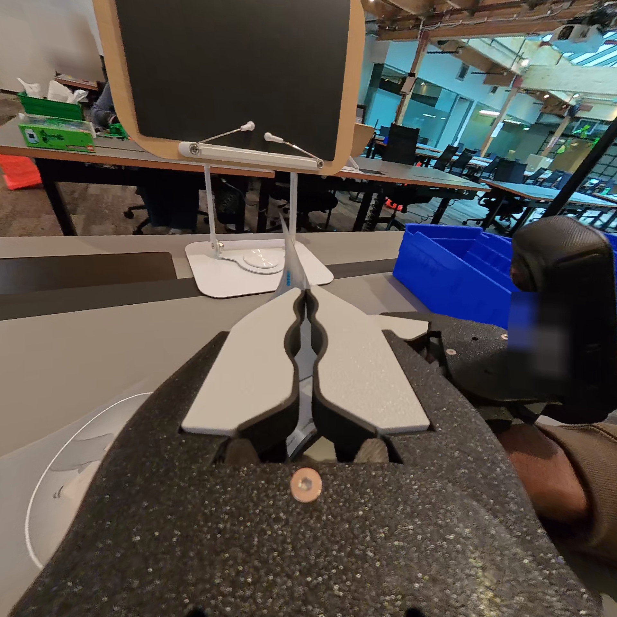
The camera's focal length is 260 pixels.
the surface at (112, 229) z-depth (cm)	203.9
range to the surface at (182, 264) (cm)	40.6
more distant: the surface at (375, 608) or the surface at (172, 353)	surface at (172, 353)
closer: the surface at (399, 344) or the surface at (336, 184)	surface at (399, 344)
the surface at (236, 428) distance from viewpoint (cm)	6.4
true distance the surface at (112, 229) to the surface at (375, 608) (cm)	261.8
